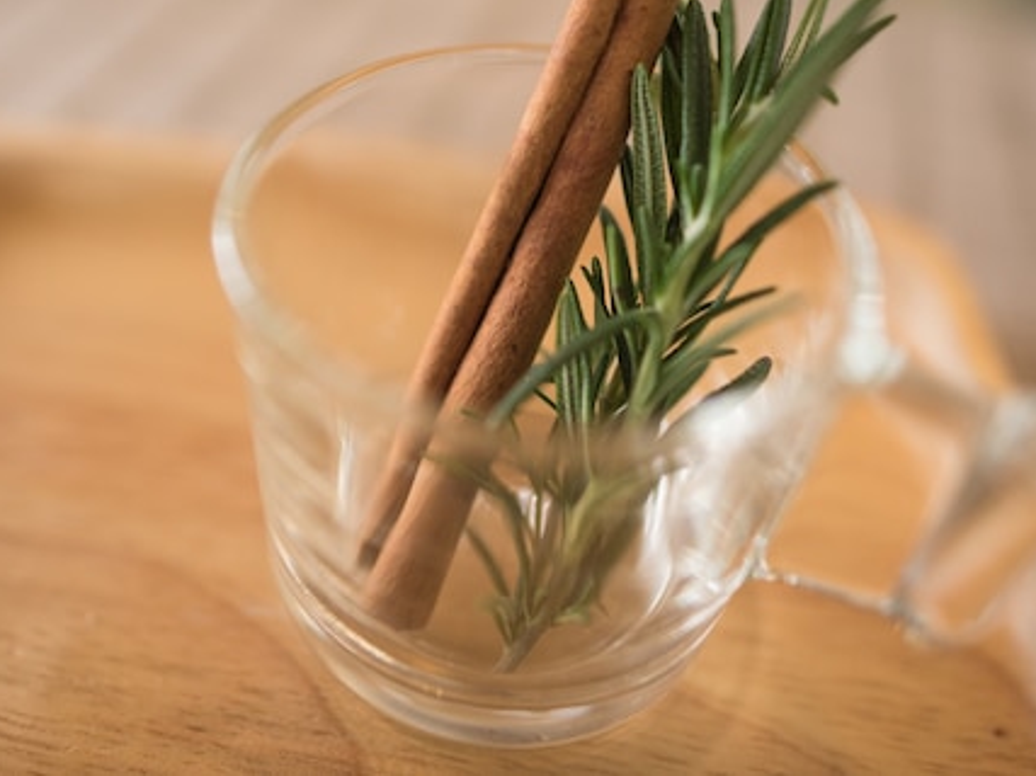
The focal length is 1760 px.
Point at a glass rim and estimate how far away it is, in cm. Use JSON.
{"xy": [367, 386], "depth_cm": 17.3}
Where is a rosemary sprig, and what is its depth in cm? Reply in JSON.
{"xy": [663, 289], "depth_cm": 18.0}
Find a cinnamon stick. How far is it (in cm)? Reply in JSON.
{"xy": [561, 183], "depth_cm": 19.6}
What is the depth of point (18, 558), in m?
0.22
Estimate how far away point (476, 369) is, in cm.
19.4
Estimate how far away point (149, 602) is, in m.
0.21
